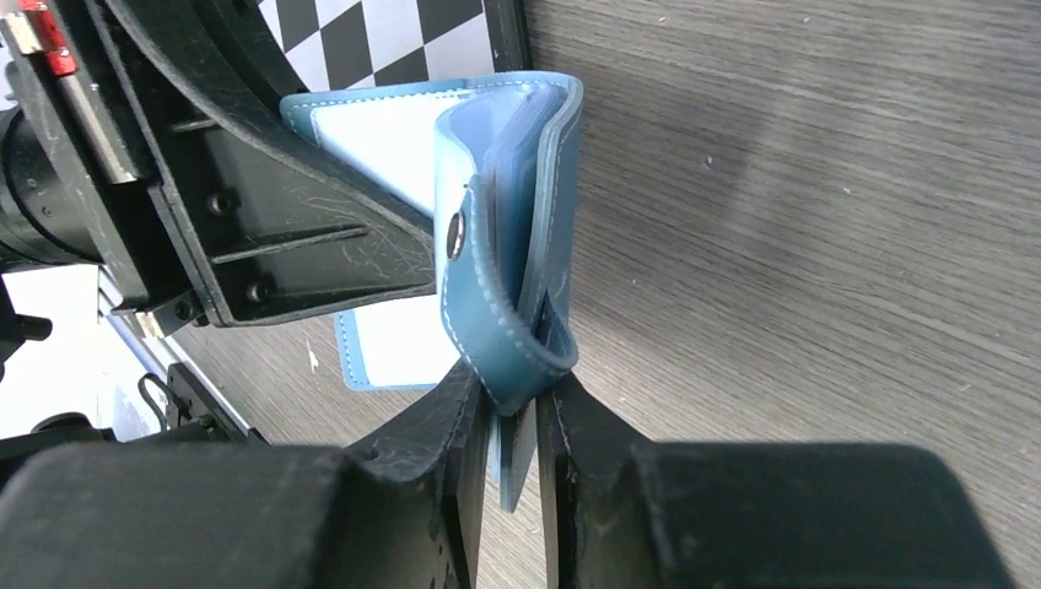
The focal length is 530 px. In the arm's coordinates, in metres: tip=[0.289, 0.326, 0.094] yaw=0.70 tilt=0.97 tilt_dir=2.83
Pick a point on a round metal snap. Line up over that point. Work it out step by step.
Round metal snap: pixel (457, 223)
Where the gripper would land: (637, 322)
Gap right in the picture ≈ 0.014 m (measured in the arm's xy plane; from this camera angle, the point appears left of the landing spot)
Gap up in the picture ≈ 0.035 m
Picture right, in the arm's axes = (cos(yaw), sin(yaw)) = (cos(0.70), sin(0.70)) = (0.765, 0.644)
Picture up, in the arm's axes = (-sin(yaw), cos(yaw)) = (-0.644, 0.765)
Move = gap right × picture right + gap up × picture up = 0.014 × (0.765, 0.644) + 0.035 × (-0.644, 0.765) = (-0.012, 0.036) m
Goal = tip + move = (0.289, 0.326) + (-0.012, 0.036) = (0.277, 0.362) m
Distance to move = √((-0.012)² + 0.036²) = 0.038 m
Lined up before the move (within 0.02 m)? 0.038 ≥ 0.02, so no
